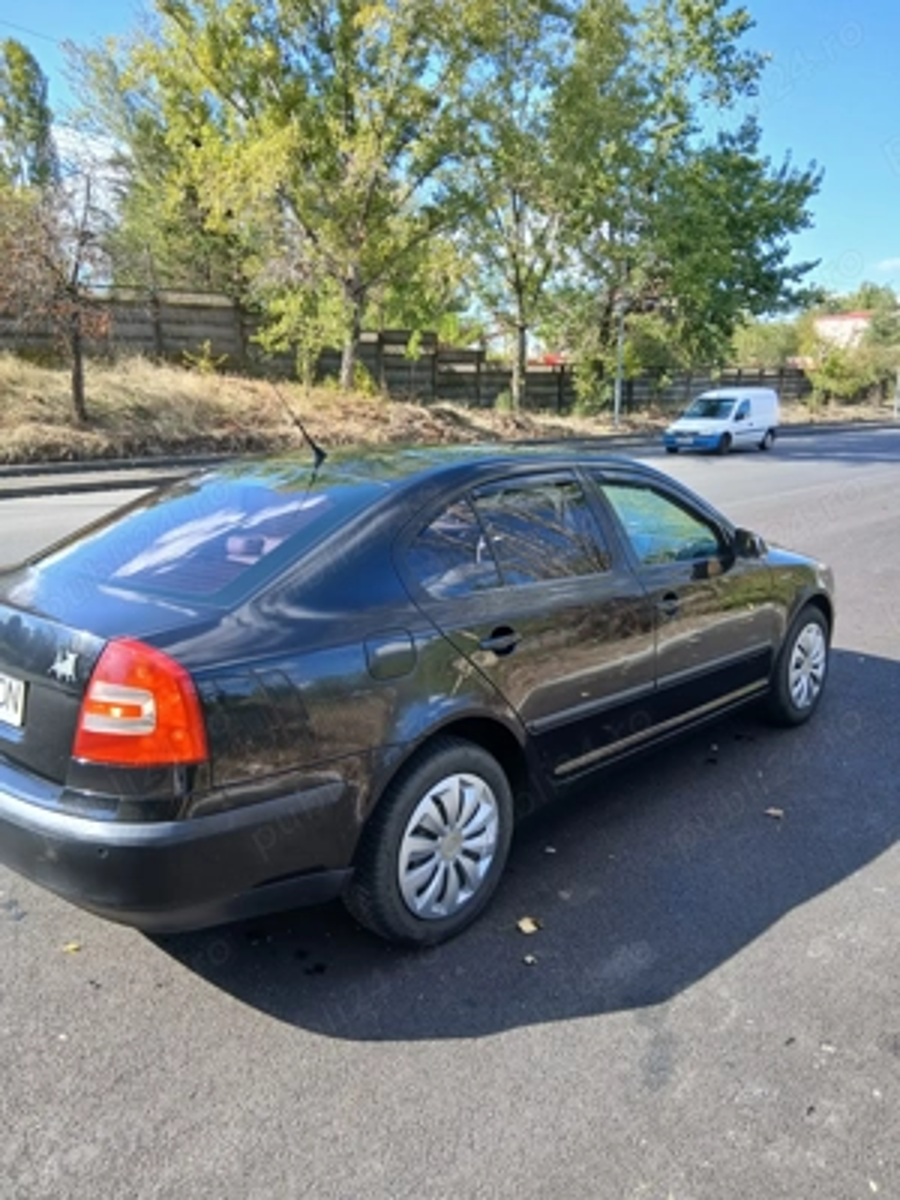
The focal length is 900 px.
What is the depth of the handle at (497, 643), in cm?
272.0
